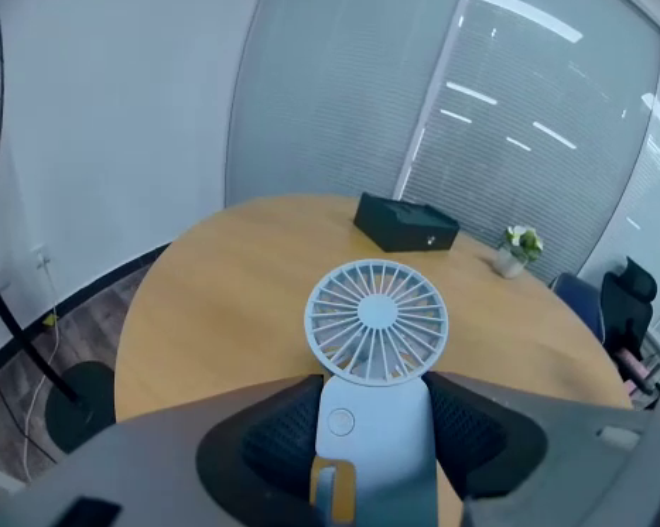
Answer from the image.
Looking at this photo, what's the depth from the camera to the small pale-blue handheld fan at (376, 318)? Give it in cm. about 9.9 centimetres
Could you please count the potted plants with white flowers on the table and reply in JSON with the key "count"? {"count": 1}
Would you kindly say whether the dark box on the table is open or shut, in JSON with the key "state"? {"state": "shut"}
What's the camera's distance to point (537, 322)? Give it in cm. about 30.7 centimetres
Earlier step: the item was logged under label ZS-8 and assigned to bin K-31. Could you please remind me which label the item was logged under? The item was logged under label ZS-8.
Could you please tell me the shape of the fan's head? Round, like a disc
